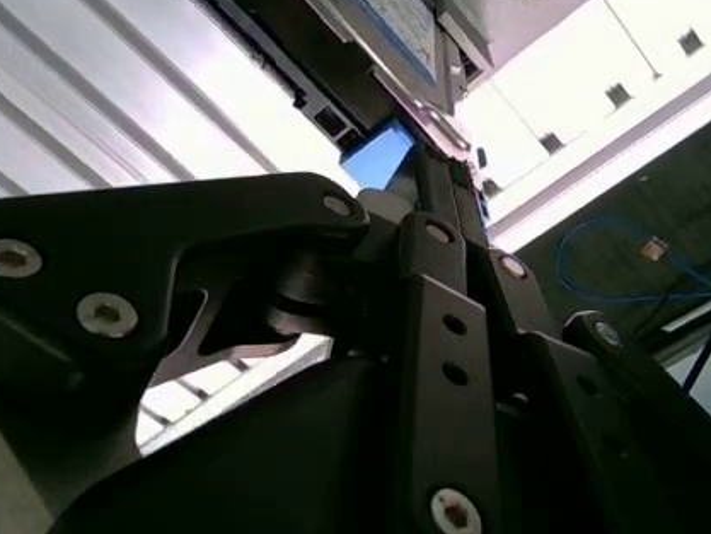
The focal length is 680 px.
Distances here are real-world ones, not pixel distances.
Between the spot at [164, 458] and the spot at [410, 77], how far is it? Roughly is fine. 14 centimetres
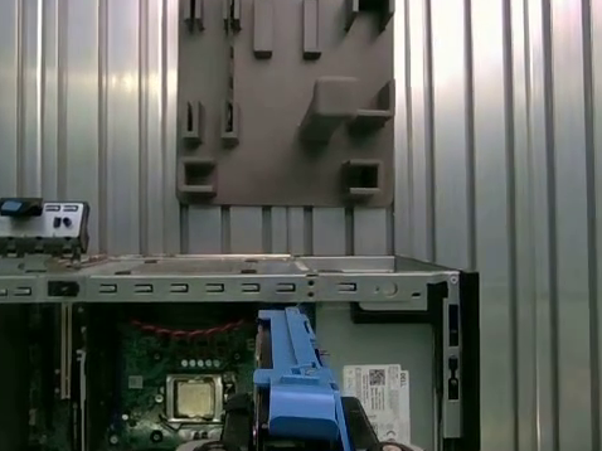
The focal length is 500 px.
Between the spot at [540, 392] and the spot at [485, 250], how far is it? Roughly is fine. 15 centimetres
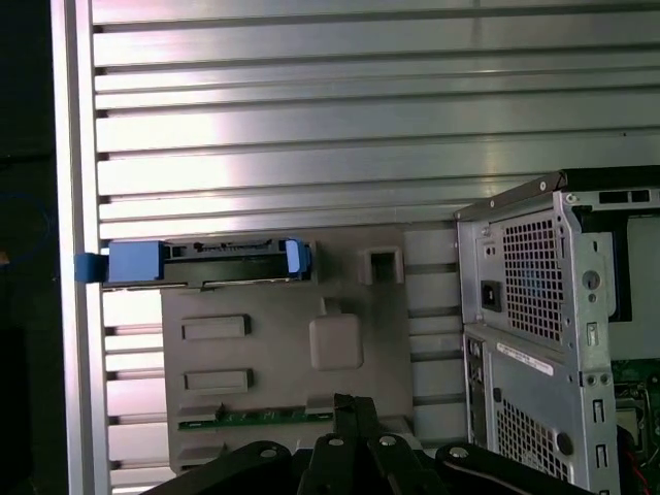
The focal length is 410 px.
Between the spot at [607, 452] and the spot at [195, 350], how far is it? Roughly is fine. 30 centimetres
